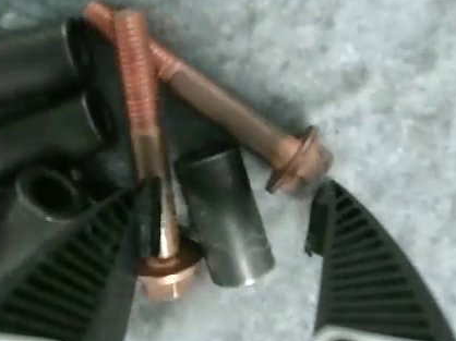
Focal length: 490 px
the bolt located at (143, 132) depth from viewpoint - 12.6 centimeters.
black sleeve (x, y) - (225, 214)
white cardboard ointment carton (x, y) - No white cardboard ointment carton visible.
